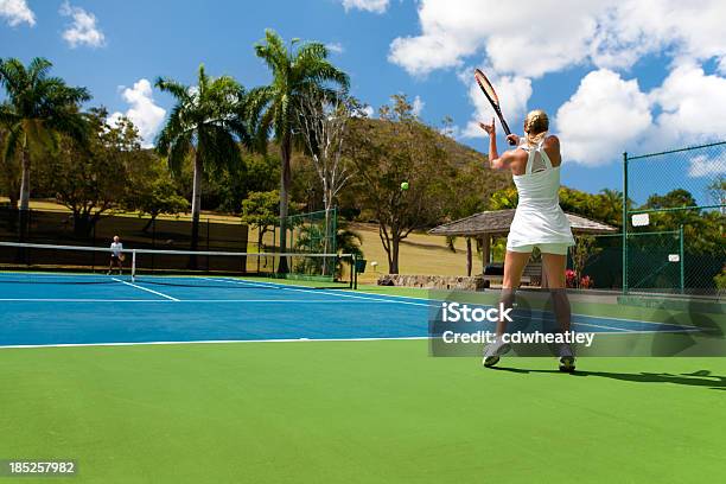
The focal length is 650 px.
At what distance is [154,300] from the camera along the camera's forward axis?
36.7 feet

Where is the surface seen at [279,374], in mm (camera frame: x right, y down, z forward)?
(-565, 893, 4383)

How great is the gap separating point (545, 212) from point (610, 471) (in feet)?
7.95

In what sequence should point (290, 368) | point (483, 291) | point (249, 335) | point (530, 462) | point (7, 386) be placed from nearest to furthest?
point (530, 462) < point (7, 386) < point (290, 368) < point (249, 335) < point (483, 291)

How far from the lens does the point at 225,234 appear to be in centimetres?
3147

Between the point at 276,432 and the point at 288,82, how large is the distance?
29.3 metres

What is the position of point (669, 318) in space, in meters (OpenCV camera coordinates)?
(4.78, 1.19, 10.12)

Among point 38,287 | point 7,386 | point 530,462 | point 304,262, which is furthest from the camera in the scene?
point 304,262

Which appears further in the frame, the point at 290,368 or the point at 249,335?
the point at 249,335

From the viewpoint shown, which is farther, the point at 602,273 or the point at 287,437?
the point at 602,273

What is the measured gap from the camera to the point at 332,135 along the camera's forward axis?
31891 mm

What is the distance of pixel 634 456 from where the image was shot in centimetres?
272

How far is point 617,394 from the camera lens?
394cm

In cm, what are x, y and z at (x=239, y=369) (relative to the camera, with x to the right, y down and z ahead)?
(-87, 89, 453)

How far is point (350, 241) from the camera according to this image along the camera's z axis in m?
35.3

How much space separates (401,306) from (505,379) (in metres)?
7.63

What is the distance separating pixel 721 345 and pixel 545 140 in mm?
3592

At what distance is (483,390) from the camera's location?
3.96 m

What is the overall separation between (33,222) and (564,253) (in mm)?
27155

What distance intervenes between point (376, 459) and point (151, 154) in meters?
42.7

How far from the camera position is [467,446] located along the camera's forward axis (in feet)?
9.21

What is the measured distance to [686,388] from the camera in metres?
4.19

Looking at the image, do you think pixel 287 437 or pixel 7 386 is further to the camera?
pixel 7 386
